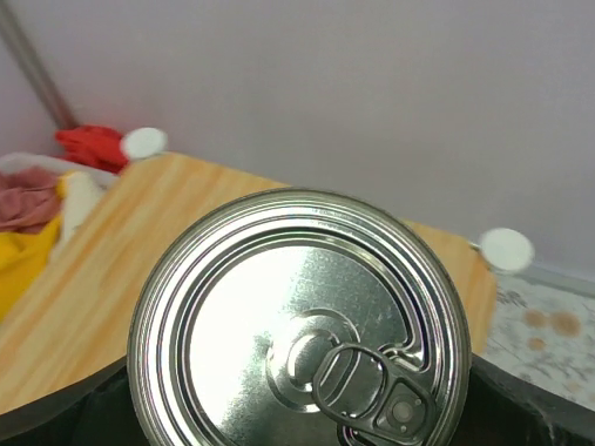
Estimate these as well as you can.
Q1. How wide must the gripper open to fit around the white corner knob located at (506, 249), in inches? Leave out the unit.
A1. 1.4

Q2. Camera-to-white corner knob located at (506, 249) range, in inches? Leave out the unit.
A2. 12.7

